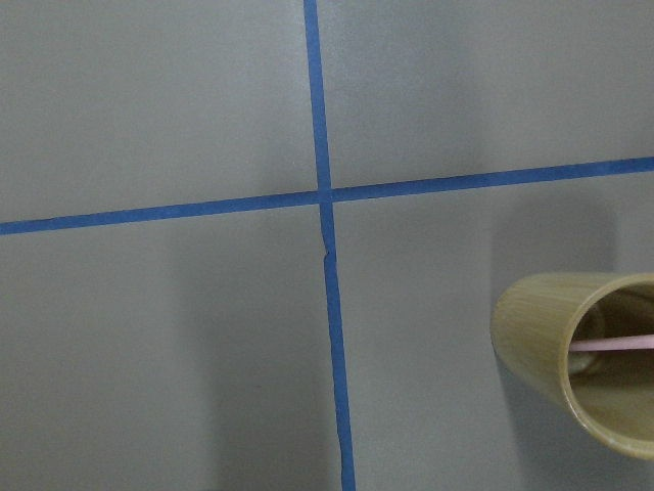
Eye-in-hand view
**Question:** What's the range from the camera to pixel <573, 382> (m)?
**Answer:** 0.314 meters

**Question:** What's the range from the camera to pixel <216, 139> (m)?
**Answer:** 0.366 meters

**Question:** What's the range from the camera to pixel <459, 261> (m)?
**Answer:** 0.346 meters

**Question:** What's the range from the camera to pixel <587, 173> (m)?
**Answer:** 0.339 meters

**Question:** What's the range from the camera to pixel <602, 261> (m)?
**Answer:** 0.337 meters

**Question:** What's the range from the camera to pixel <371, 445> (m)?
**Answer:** 0.349 meters

